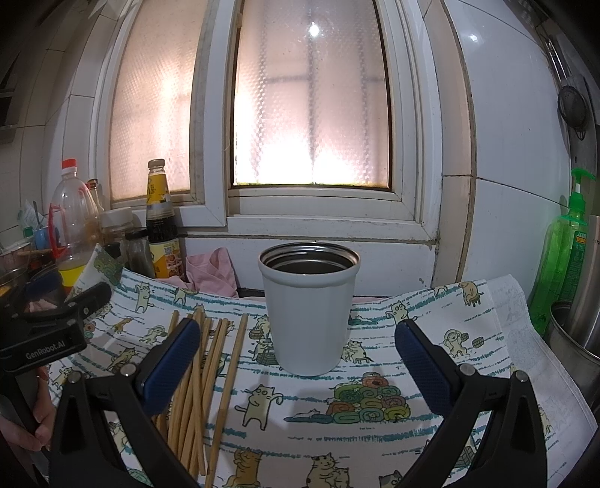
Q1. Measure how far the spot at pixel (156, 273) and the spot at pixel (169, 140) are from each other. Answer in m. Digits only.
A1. 0.280

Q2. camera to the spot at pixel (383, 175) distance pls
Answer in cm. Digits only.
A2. 40.5

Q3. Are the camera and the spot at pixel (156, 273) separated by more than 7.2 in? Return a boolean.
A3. true

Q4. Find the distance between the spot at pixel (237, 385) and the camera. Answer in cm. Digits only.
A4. 19.3

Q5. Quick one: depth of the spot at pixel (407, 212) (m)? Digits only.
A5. 0.390

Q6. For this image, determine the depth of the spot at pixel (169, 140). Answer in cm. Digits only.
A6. 39.4

